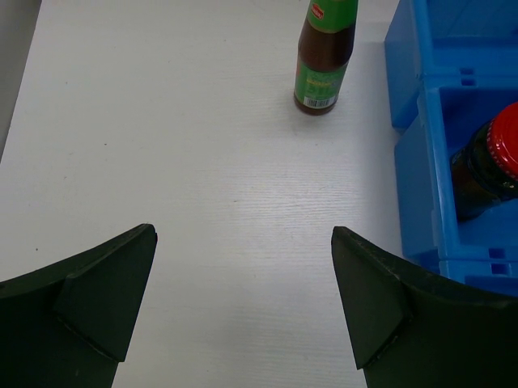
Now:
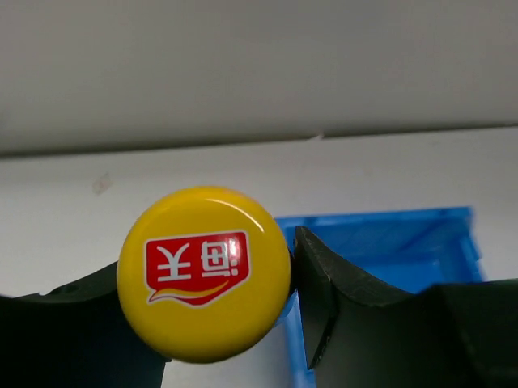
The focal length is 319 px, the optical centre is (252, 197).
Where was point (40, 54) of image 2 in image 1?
out of view
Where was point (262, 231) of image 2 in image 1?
moved
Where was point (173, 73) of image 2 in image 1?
out of view
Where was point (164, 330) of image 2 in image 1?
moved
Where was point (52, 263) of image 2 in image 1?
[178, 33]
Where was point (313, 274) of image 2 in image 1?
on the gripper
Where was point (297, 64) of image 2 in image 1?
out of view
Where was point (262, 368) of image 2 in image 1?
[367, 119]
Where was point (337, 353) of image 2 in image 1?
on the gripper
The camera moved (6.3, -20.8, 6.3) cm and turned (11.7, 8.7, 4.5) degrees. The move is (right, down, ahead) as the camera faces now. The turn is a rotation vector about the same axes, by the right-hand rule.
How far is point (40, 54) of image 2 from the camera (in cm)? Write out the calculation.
In image 1: out of view, so can't triangulate
Estimated depth ≈ 33.8 cm
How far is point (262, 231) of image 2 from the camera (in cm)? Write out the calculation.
In image 1: it moved, so can't triangulate
Estimated depth ≈ 8.6 cm
